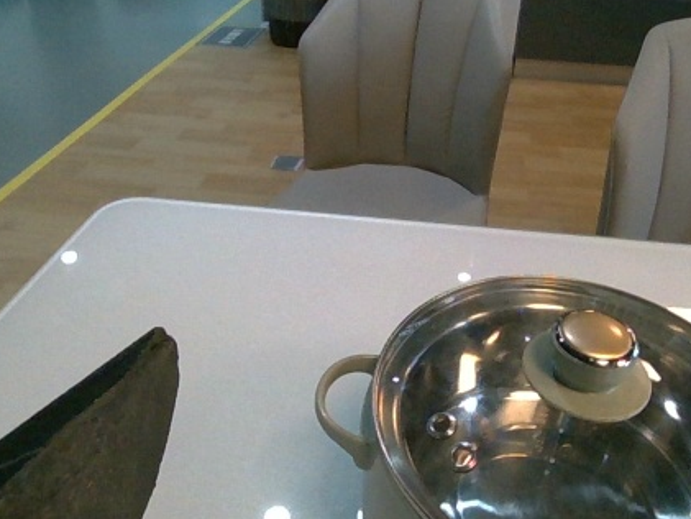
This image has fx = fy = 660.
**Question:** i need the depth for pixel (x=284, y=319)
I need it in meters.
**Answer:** 0.674 m

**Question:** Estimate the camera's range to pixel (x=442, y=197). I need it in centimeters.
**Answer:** 147.9 cm

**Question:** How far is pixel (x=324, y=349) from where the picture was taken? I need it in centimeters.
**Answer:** 63.7 cm

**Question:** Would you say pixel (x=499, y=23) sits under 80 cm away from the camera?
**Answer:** no

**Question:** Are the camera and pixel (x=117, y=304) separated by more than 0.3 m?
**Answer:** yes

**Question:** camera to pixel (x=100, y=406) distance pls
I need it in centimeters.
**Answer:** 8.2 cm

